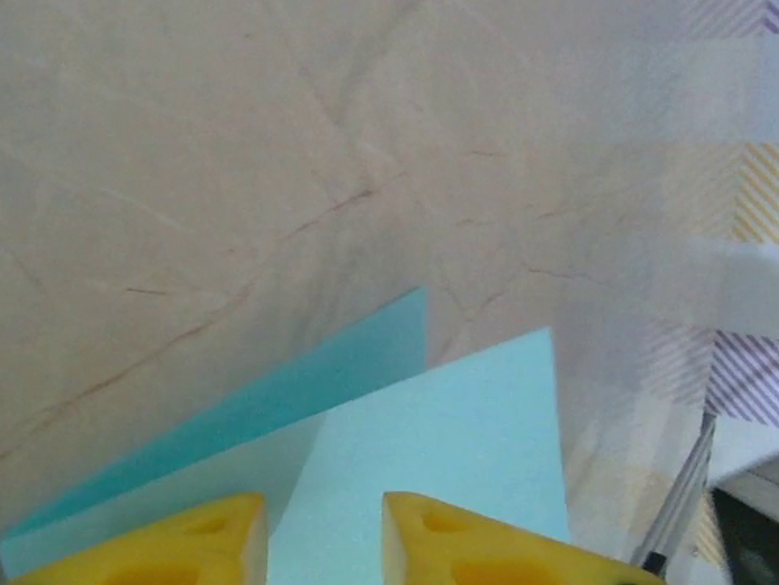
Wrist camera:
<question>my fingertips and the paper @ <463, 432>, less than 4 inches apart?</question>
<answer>yep</answer>
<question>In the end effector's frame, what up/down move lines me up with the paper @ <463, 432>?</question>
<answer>0.8 inches down</answer>
